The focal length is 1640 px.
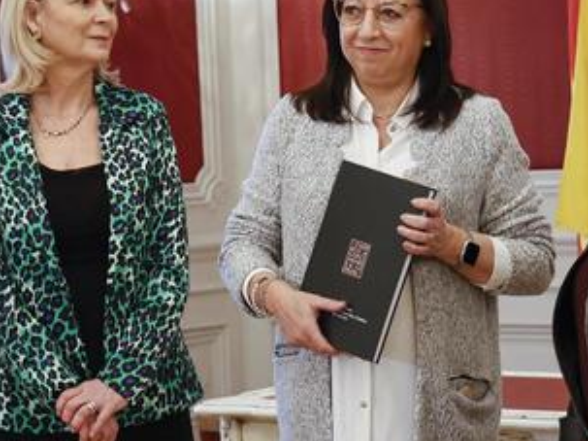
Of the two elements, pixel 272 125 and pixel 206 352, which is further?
pixel 206 352

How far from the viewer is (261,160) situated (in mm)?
2842

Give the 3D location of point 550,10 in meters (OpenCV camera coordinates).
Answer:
(0.84, -0.68, 5.37)

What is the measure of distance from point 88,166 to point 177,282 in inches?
9.4

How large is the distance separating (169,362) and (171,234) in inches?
8.3

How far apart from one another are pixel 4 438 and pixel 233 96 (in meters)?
3.47

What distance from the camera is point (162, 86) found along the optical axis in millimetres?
5846

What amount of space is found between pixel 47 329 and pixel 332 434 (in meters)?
0.49

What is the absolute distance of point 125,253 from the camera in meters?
2.62

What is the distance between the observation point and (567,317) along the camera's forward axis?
2495 mm

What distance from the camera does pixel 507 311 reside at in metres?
5.45

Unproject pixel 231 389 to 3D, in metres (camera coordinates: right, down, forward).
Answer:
(-0.23, 0.61, 5.98)

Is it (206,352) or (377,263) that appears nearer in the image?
(377,263)

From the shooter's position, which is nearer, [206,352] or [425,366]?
[425,366]

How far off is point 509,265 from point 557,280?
2.75 m

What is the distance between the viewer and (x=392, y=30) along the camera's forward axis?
8.77 feet

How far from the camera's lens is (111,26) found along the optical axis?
105 inches

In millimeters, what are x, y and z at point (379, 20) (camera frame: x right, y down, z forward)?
(139, -325, 2671)

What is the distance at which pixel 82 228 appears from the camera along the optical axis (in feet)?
8.60

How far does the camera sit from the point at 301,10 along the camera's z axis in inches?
233

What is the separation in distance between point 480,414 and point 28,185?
2.68ft
